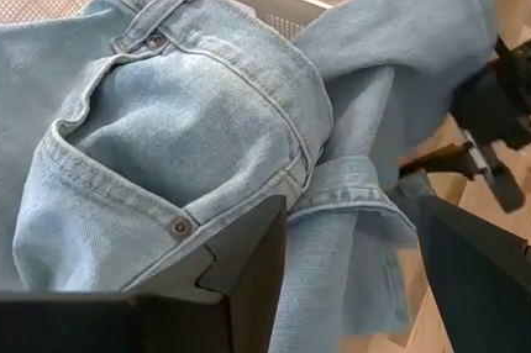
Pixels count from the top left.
Input: Does the denim garment at (410, 32) lie on the left-hand or right-hand side of the gripper?
Output: Right.
Input: How far past the fingertips, in the pointing direction, is the denim garment at (410, 32)? (Unit: cm)
Output: 14.4 centimeters.
